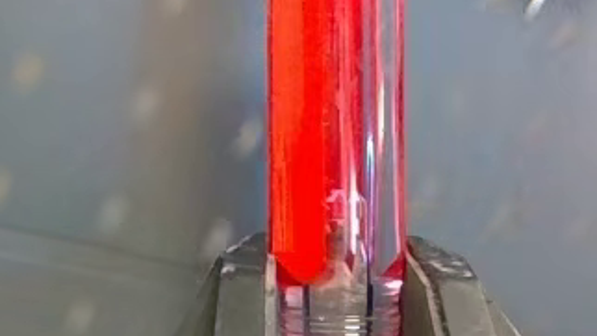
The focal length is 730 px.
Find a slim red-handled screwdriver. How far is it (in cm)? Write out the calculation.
Location: (334, 110)
Opposite edges: (267, 146), (405, 146)
Size in pixels = 405 - 267 = 138 px
Physical size ≈ 2.2 cm
Depth = focal length · physical size / size in pixels = 730 · 2.2 / 138 = 11.6 cm
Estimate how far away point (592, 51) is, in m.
0.195
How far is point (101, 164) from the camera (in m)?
0.156
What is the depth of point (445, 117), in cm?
18.3
